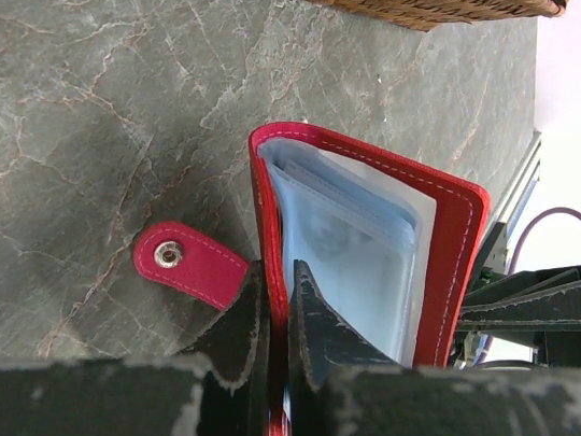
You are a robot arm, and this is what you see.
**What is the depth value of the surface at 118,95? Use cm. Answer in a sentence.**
In this image, the depth of the surface at 118,95 is roughly 13.5 cm.

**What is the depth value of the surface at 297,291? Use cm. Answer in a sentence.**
In this image, the depth of the surface at 297,291 is roughly 11.2 cm.

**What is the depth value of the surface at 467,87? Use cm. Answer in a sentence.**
In this image, the depth of the surface at 467,87 is roughly 37.5 cm.

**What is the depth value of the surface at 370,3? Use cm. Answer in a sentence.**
In this image, the depth of the surface at 370,3 is roughly 19.4 cm.

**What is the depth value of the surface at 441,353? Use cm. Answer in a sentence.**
In this image, the depth of the surface at 441,353 is roughly 15.4 cm.

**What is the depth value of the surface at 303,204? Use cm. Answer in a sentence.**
In this image, the depth of the surface at 303,204 is roughly 14.2 cm.

